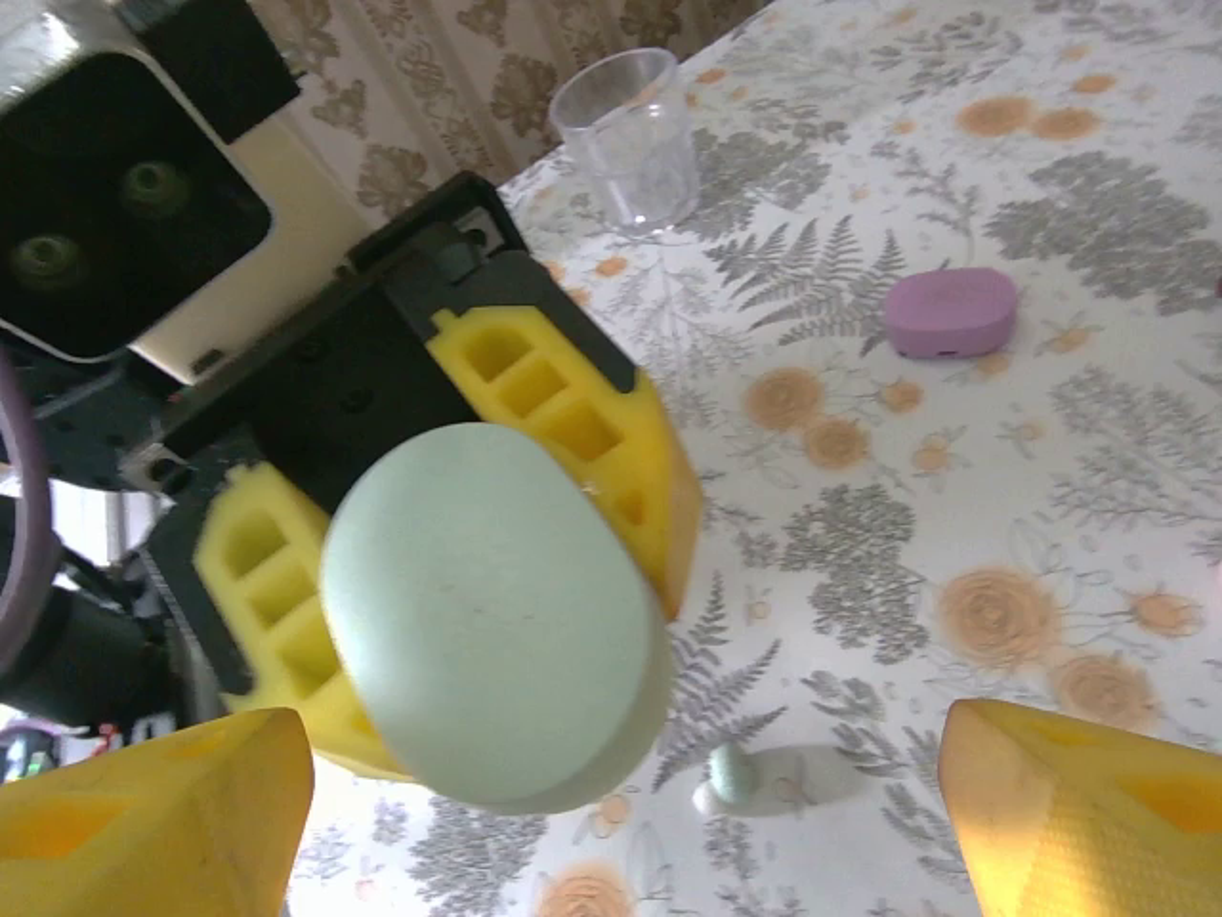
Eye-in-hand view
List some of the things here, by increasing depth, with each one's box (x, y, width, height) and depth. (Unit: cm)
1. pink earbud case: [884, 267, 134, 92], 34.2 cm
2. clear plastic cup: [550, 48, 149, 187], 44.5 cm

